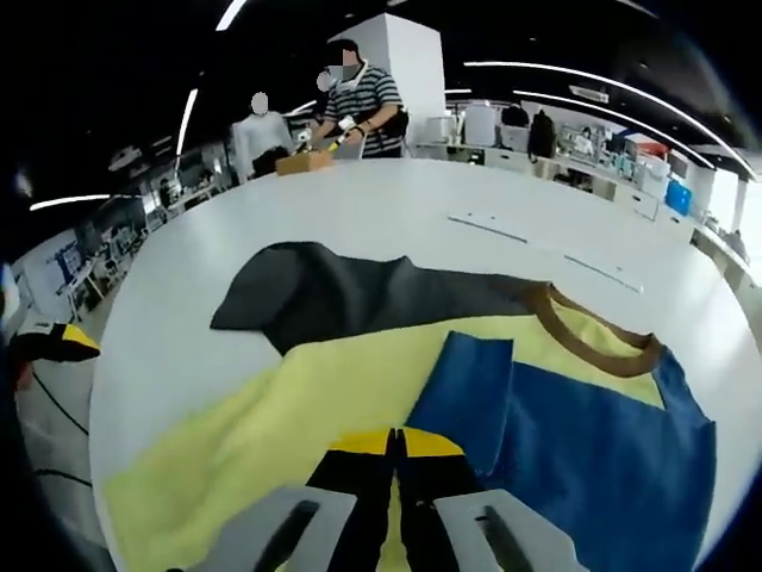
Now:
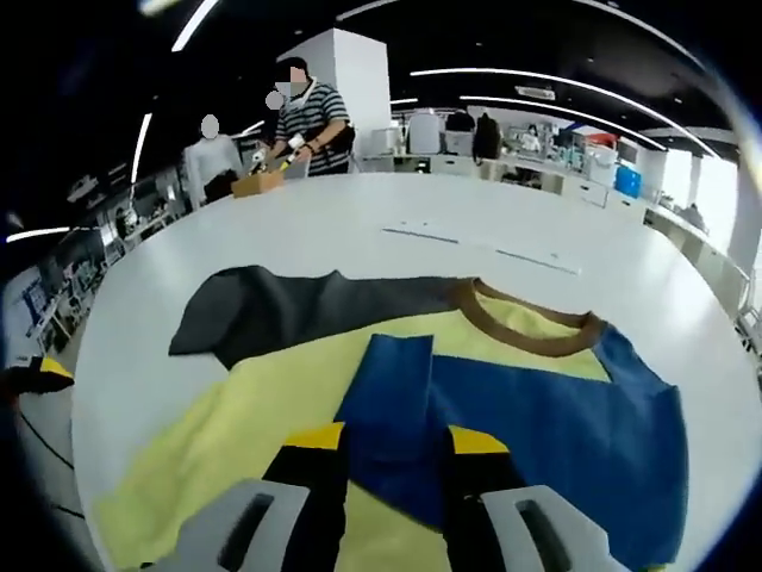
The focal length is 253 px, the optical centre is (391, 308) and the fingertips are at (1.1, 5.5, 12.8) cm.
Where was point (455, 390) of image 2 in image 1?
[532, 401]
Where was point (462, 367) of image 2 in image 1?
[539, 378]
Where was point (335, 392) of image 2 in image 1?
[406, 391]
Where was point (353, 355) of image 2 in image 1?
[427, 352]
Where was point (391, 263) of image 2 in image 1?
[455, 256]
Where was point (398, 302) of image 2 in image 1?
[471, 299]
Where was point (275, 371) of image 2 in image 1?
[338, 360]
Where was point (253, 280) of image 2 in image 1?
[310, 257]
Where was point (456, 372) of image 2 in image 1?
[533, 382]
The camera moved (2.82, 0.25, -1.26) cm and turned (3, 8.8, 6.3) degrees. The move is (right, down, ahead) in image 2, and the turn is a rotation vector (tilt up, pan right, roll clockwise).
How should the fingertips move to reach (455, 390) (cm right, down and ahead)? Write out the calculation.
Same point in image 1: (532, 401)
Lens distortion: too large to triangulate
Depth ≈ 14.0 cm
Right of the camera ≈ 3.8 cm
Down from the camera ≈ 4.8 cm
From the fingertips = (right, down, depth) - fingertips = (3.8, 4.8, 14.0) - (1.1, 5.5, 12.8) = (2.7, -0.7, 1.2) cm
Between the fingers? maybe
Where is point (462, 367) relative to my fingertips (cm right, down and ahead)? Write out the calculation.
Same point in image 1: (539, 378)
Lens distortion: too large to triangulate
Depth ≈ 15.4 cm
Right of the camera ≈ 4.6 cm
Down from the camera ≈ 3.8 cm
From the fingertips = (right, down, depth) - fingertips = (4.6, 3.8, 15.4) - (1.1, 5.5, 12.8) = (3.5, -1.7, 2.6) cm
Between the fingers? no
